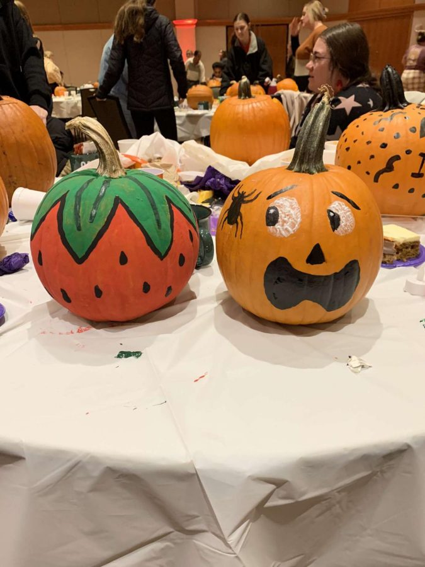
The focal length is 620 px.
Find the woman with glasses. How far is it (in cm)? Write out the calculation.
Location: (342, 77)
Opposite edges: (338, 138), (345, 22)
Size in the image = √((345 − 338)² + (138 − 22)²) = 116 px
Physical size ≈ 33.7 cm
Depth = focal length × physical size ÷ size in the image = 620 × 33.7 ÷ 116 = 180.1 cm
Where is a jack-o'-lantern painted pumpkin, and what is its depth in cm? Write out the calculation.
Location: (301, 235)
Opposite edges: (282, 322), (327, 97)
Size in the image = √((327 − 282)² + (322 − 97)²) = 229 px
Physical size ≈ 34.3 cm
Depth = focal length × physical size ÷ size in the image = 620 × 34.3 ÷ 229 = 92.9 cm
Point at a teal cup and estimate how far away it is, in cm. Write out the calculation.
Location: (204, 235)
Opposite edges: (201, 205), (206, 265)
Size in the image = √((206 − 201)² + (265 − 205)²) = 60 px
Physical size ≈ 11.3 cm
Depth = focal length × physical size ÷ size in the image = 620 × 11.3 ÷ 60 = 116.8 cm
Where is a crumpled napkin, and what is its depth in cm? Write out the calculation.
Location: (213, 183)
Opposite edges: (183, 183), (239, 182)
Size in the image = √((239 − 183)² + (183 − 182)²) = 56 px
Physical size ≈ 14.0 cm
Depth = focal length × physical size ÷ size in the image = 620 × 14.0 ÷ 56 = 155.0 cm
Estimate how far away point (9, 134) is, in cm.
133.2
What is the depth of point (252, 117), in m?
1.709
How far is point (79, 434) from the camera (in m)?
0.780
